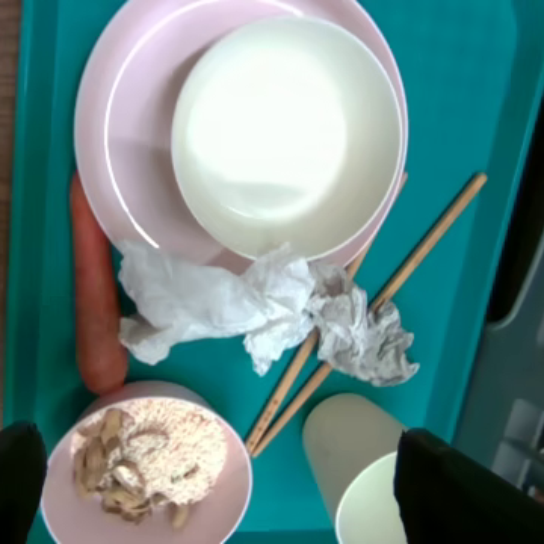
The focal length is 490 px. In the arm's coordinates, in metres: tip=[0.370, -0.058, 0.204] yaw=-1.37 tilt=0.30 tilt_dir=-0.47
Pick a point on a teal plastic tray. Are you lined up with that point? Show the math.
Teal plastic tray: at (470, 46)
Going straight down, the gripper lands at: (163, 277)
Offset right in the picture ≈ 0.195 m
Offset up in the picture ≈ 0.125 m
Picture right, in the arm's axes = (cos(yaw), sin(yaw)) = (cos(-1.37), sin(-1.37)) = (0.199, -0.980)
Picture up, in the arm's axes = (-sin(yaw), cos(yaw)) = (0.980, 0.199)
Move = offset right · picture right + offset up · picture up = 0.195 · (0.199, -0.980) + 0.125 · (0.980, 0.199) = (0.161, -0.166) m
Goal = tip + move = (0.370, -0.058) + (0.161, -0.166) = (0.531, -0.224) m
Length of the move = √(0.161² + (-0.166)²) = 0.231 m
Lined up (within 0.02 m)? 0.231 ≥ 0.02, so no
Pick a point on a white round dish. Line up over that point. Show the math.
White round dish: at (289, 135)
Going straight down, the gripper lands at: (163, 277)
Offset right in the picture ≈ 0.079 m
Offset up in the picture ≈ 0.070 m
Picture right, in the arm's axes = (cos(yaw), sin(yaw)) = (cos(-1.37), sin(-1.37)) = (0.199, -0.980)
Picture up, in the arm's axes = (-sin(yaw), cos(yaw)) = (0.980, 0.199)
Move = offset right · picture right + offset up · picture up = 0.079 · (0.199, -0.980) + 0.070 · (0.980, 0.199) = (0.084, -0.063) m
Goal = tip + move = (0.370, -0.058) + (0.084, -0.063) = (0.454, -0.121) m
Length of the move = √(0.084² + (-0.063)²) = 0.105 m
Already lined up (within 0.02 m)? 0.105 ≥ 0.02, so no
